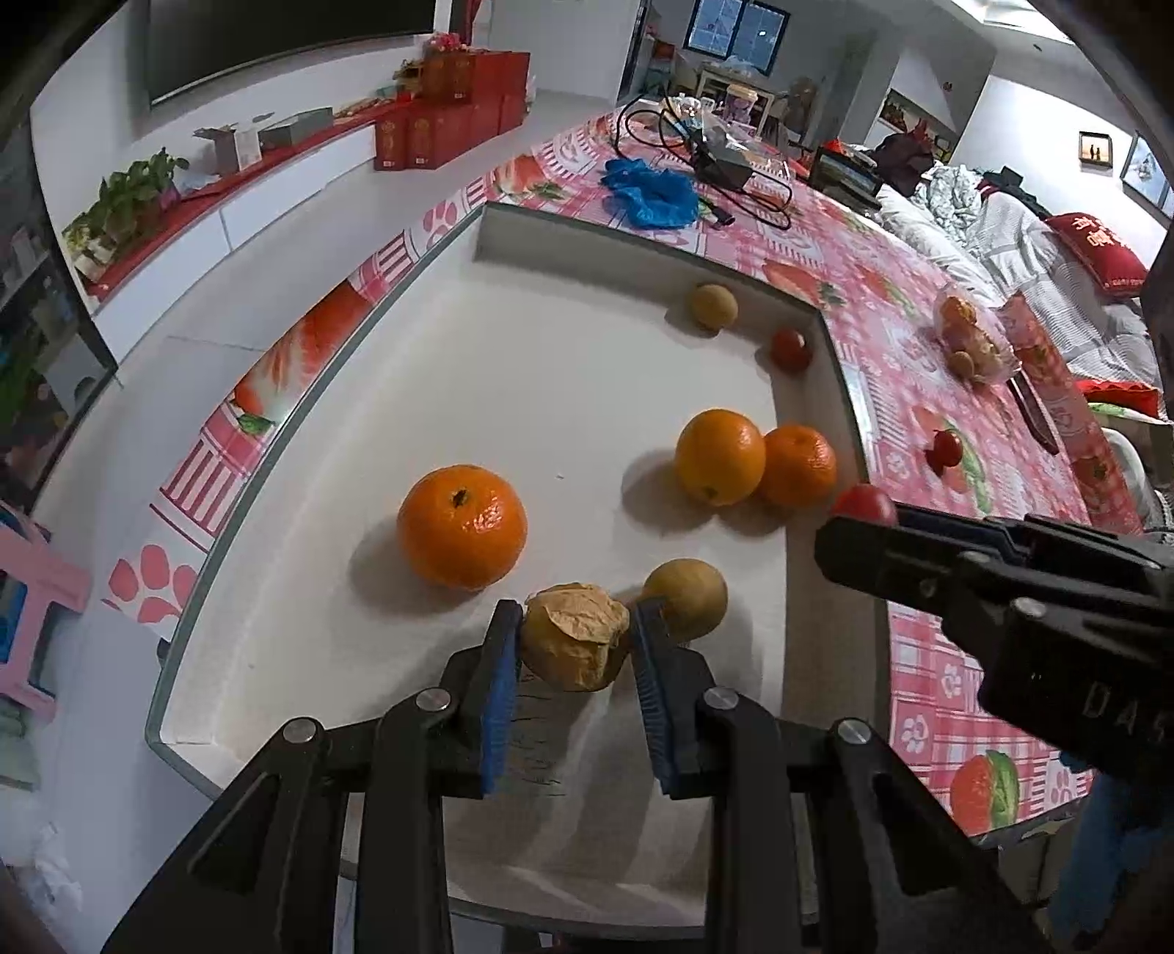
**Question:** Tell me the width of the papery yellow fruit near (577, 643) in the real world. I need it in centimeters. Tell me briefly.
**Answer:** Close to 2.5 cm.

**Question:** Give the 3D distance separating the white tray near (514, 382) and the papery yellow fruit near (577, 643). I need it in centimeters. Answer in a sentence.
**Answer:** It comes to 12.5 cm.

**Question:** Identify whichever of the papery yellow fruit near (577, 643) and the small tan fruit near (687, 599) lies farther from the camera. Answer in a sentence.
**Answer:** It's the small tan fruit.

